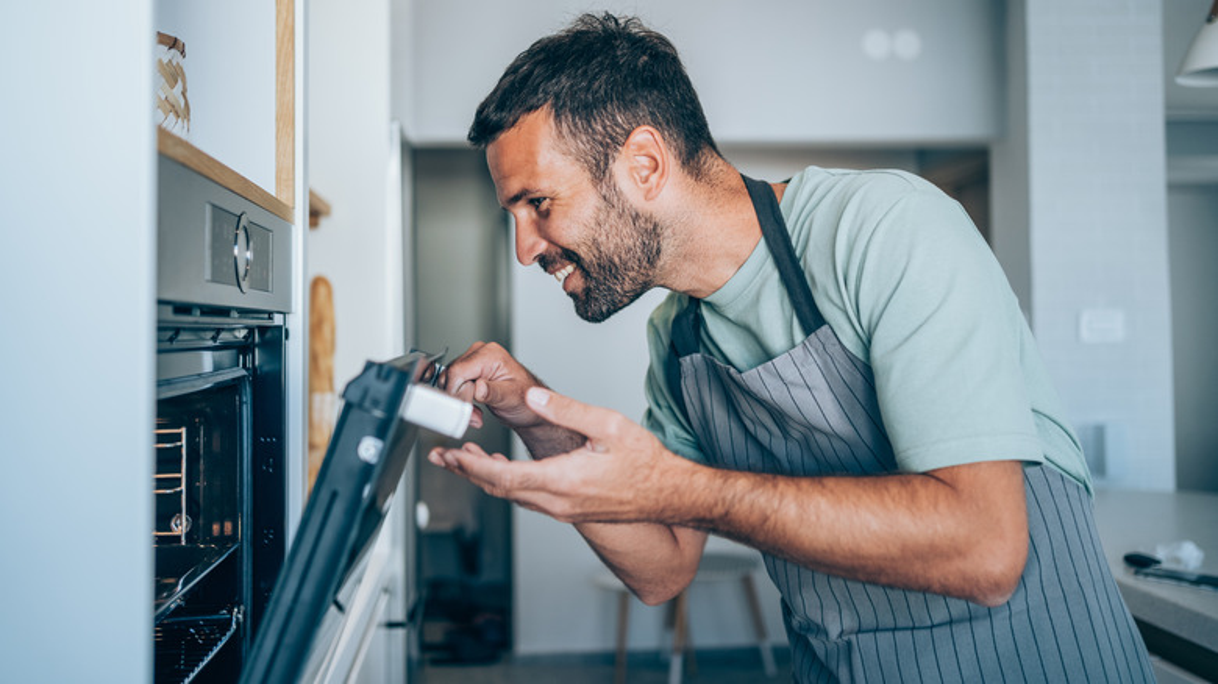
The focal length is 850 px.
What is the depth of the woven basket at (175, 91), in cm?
91.4
